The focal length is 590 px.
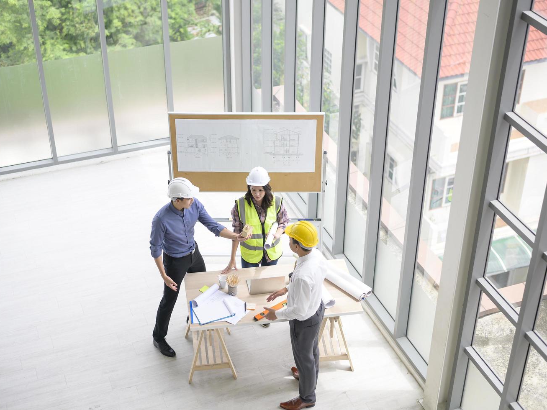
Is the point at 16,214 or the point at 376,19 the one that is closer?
the point at 376,19

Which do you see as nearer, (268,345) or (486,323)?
(486,323)

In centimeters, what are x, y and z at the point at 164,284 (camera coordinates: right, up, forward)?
(-110, -80, 588)

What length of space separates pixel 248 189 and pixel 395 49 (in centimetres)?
173

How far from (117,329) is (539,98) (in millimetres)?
4234

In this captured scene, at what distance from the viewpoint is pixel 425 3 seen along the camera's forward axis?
4508 mm

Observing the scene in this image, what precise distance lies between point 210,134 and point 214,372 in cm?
230

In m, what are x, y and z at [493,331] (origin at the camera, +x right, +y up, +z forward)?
(1.56, -0.90, 4.19)

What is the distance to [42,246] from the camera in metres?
7.04

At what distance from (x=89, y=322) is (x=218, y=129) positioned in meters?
2.32

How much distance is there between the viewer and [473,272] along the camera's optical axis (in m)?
4.06

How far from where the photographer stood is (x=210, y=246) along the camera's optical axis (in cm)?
707

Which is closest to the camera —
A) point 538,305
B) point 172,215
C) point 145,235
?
point 538,305

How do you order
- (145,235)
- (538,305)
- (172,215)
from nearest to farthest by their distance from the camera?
(538,305) → (172,215) → (145,235)

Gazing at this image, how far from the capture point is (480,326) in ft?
14.1

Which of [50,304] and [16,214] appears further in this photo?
[16,214]

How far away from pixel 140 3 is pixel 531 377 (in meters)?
7.07

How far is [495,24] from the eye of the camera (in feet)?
11.4

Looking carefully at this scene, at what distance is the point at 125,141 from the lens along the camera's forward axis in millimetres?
9246

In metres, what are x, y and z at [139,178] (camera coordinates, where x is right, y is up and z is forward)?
(-1.97, 0.39, 8.57)

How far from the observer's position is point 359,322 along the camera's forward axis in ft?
19.1

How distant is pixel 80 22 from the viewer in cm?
822

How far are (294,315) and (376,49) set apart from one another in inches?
100
